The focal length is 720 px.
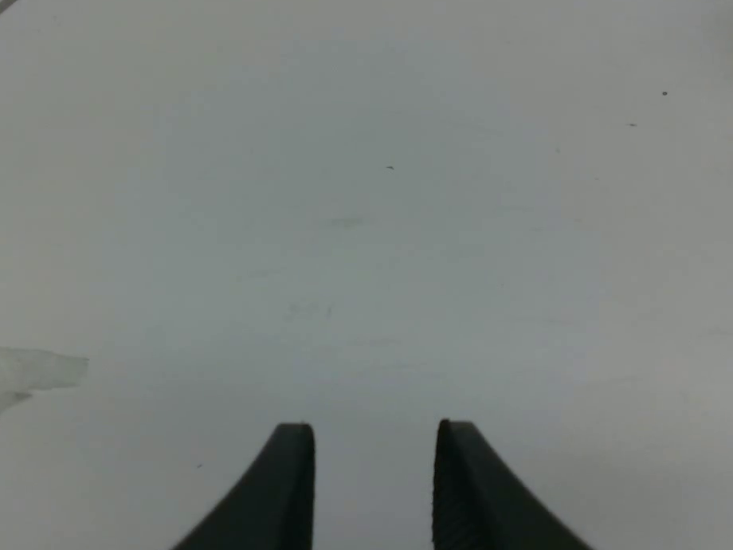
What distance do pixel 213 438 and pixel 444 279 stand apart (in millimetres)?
117

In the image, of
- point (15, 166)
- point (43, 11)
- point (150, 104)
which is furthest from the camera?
point (43, 11)

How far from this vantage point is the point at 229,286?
291 millimetres

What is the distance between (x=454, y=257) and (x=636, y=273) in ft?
0.255

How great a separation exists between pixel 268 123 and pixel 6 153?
0.420ft

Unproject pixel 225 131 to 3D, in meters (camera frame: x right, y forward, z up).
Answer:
(-0.072, 0.370, 0.074)

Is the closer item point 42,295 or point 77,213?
point 42,295

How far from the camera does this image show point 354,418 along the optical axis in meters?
0.248

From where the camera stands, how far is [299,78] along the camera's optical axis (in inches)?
16.24

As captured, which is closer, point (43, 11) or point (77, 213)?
point (77, 213)

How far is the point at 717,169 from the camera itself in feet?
1.224

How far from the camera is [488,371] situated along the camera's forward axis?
0.877 feet

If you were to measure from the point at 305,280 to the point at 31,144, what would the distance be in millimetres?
164

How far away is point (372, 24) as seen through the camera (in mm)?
469

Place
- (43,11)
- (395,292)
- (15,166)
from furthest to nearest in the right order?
1. (43,11)
2. (15,166)
3. (395,292)

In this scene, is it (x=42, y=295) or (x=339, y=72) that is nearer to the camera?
(x=42, y=295)

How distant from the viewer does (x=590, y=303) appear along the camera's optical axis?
0.297 m

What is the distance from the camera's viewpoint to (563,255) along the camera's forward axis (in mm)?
318

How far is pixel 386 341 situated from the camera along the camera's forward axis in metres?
0.274

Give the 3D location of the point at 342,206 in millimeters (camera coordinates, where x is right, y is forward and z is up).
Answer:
(-11, 332, 31)

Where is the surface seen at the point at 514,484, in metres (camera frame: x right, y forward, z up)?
(0.019, 0.095, -0.027)

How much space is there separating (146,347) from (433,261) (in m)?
0.123

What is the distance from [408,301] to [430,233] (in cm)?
4.4
